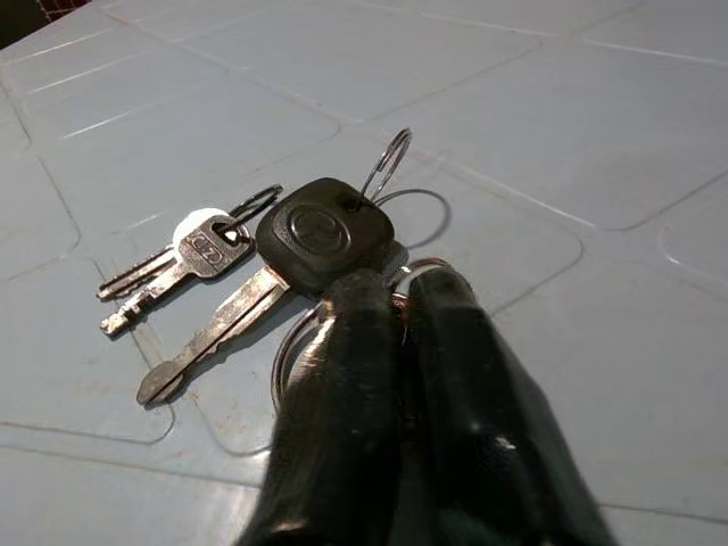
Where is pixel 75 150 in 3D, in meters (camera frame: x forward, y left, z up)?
(0.234, 0.147, 0.060)

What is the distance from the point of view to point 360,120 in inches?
7.66

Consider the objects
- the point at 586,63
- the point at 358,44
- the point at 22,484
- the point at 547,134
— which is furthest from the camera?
the point at 358,44

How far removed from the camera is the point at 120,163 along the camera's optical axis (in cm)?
21.2

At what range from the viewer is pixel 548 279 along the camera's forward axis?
0.116 meters

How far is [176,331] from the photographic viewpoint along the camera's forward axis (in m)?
0.127

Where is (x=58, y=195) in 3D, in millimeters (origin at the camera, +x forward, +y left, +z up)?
(202, 134, 32)

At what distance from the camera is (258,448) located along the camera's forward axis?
0.322 ft

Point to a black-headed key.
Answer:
(324,233)

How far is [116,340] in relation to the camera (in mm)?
128

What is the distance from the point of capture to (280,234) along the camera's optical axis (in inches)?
4.63

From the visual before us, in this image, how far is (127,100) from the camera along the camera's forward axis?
0.273 metres

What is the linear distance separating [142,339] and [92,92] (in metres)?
0.246

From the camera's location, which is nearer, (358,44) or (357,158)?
(357,158)

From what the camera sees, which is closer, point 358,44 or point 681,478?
point 681,478

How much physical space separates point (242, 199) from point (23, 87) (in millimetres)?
299

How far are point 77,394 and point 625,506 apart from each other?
0.406 ft

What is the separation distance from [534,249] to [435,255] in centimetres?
2.6
